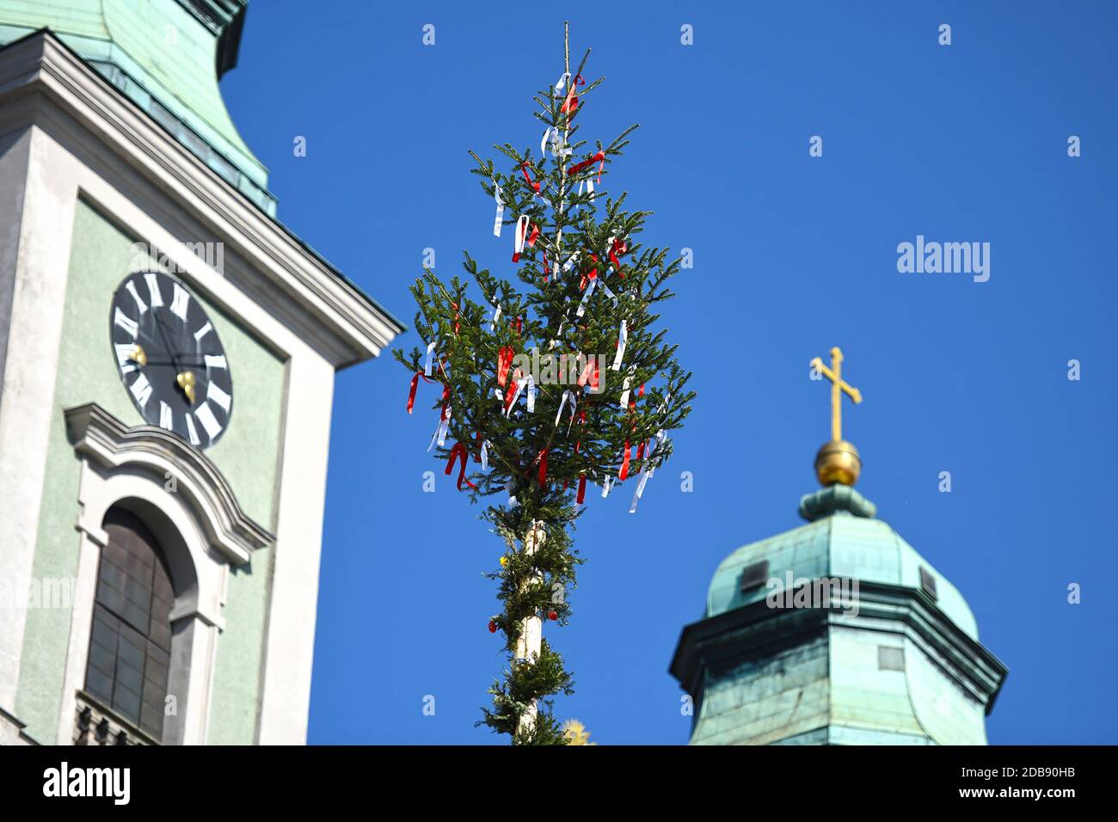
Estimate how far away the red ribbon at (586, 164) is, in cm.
2868.8
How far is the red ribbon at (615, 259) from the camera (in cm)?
2821.9
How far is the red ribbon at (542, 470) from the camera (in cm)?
2706.2
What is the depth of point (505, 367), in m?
27.17
